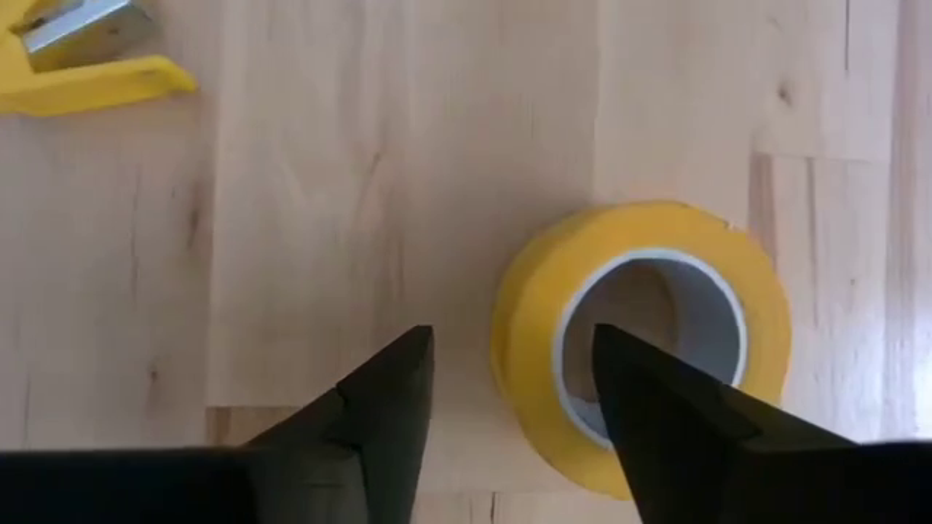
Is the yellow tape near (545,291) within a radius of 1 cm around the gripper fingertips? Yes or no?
no
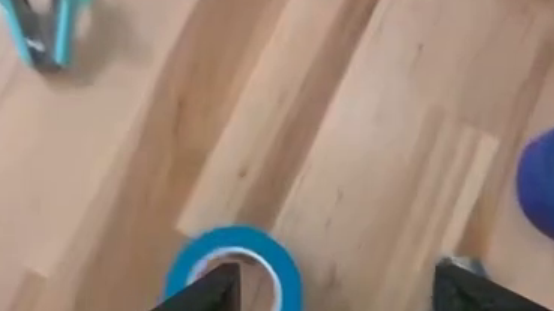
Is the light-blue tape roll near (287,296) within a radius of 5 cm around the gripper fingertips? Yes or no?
no
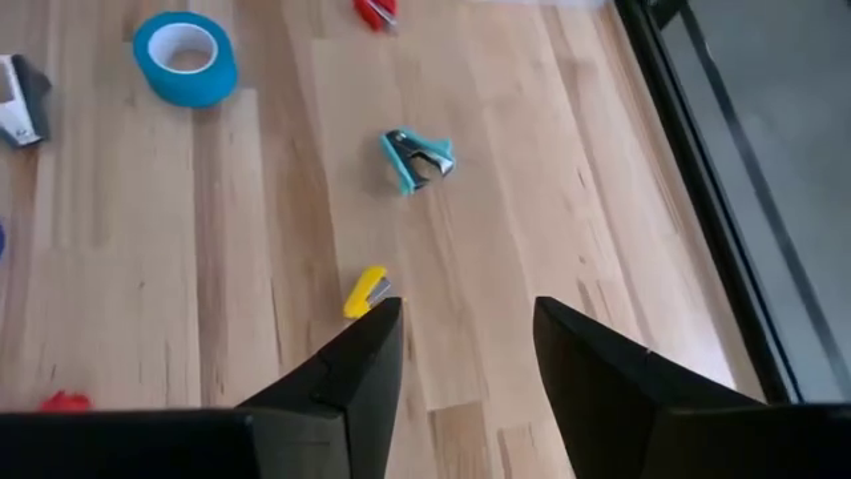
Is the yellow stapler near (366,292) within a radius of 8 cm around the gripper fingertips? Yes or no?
no
